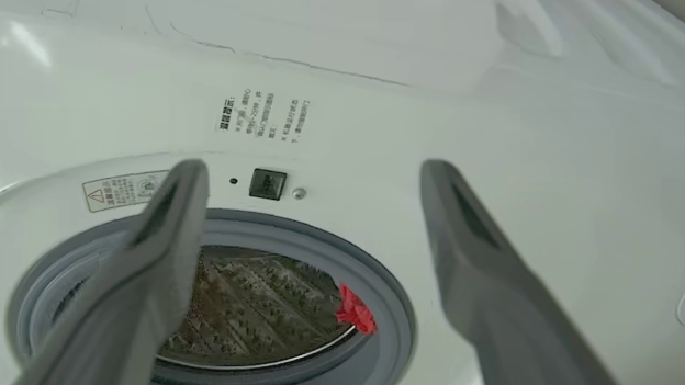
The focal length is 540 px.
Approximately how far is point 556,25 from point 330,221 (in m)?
0.28

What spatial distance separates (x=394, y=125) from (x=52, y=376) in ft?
0.86

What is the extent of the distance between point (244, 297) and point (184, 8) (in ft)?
2.02

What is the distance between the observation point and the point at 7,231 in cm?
36.0

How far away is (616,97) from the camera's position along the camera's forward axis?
37.9 centimetres

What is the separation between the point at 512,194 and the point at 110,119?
9.86 inches

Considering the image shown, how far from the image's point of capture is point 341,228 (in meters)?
0.39

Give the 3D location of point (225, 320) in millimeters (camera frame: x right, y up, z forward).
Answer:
(-177, -192, 823)

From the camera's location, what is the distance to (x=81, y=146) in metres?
0.30

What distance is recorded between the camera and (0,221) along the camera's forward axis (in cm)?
35.3

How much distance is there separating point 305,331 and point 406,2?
544 mm

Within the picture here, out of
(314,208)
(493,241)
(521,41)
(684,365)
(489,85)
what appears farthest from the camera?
(684,365)

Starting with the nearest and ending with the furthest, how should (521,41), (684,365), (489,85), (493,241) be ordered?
(493,241) < (489,85) < (521,41) < (684,365)

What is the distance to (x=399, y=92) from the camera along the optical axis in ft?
0.98

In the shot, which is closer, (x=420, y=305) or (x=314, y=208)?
(x=314, y=208)

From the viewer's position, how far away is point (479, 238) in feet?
0.30

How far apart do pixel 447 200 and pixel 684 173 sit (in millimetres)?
335

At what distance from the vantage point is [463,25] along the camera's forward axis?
1.335ft

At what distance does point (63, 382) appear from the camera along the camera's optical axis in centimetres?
6.5

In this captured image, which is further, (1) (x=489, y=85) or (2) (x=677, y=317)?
(2) (x=677, y=317)

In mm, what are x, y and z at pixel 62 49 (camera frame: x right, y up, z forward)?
(-143, 72, 261)

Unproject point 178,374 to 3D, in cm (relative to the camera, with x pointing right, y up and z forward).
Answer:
(-18.7, -20.6, 62.2)

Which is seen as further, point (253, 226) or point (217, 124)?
point (253, 226)
